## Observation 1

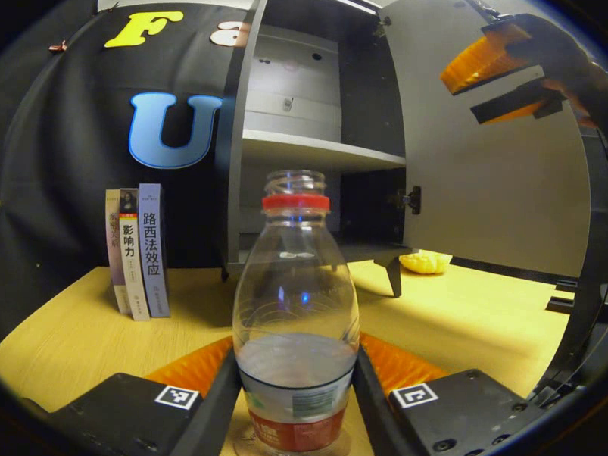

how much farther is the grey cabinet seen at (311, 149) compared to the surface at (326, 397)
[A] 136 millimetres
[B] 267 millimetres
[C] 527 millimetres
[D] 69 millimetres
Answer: B
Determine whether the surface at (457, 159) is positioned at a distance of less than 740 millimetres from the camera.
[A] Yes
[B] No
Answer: A
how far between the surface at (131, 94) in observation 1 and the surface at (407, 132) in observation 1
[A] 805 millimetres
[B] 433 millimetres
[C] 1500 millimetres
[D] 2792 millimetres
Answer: A
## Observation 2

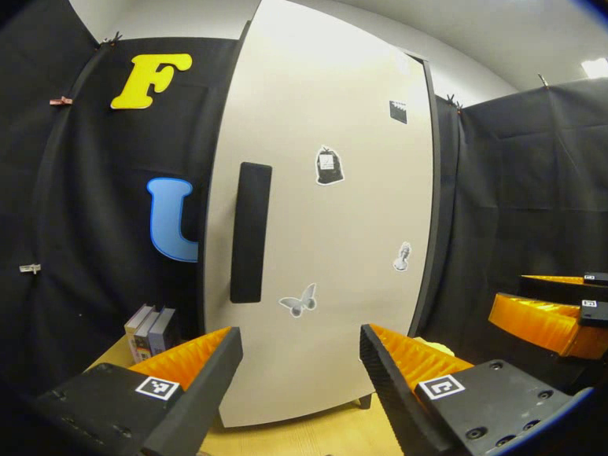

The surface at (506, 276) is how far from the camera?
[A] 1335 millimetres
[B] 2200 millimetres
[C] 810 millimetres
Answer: C
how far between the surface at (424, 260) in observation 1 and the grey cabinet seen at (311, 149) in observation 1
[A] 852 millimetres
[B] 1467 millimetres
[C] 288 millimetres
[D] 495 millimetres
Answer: D
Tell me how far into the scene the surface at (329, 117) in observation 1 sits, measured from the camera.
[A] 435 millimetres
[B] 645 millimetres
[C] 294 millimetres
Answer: B
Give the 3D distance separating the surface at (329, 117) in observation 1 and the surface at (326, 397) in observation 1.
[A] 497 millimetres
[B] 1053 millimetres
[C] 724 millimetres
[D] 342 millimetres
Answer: C
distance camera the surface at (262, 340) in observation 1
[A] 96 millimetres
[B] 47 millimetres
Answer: A
